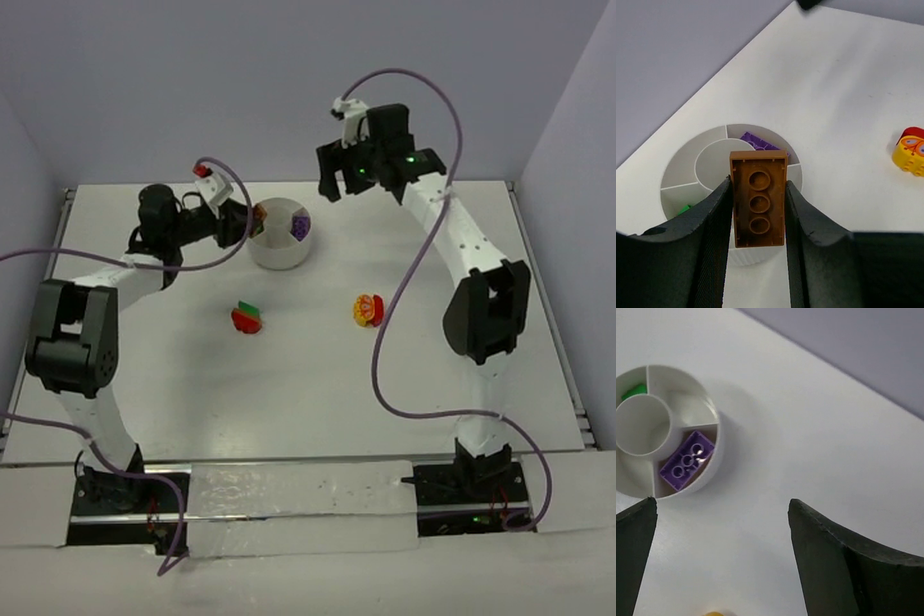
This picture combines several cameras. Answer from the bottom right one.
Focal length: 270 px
1. What forward distance along the gripper's axis separates the fingertips from the purple lego at column 686, row 462? [cm] Tell me briefly.
11.7 cm or so.
2. Hey, is the hand aimed at the purple lego at column 686, row 462 to within about 5 cm? Yes or no?
no
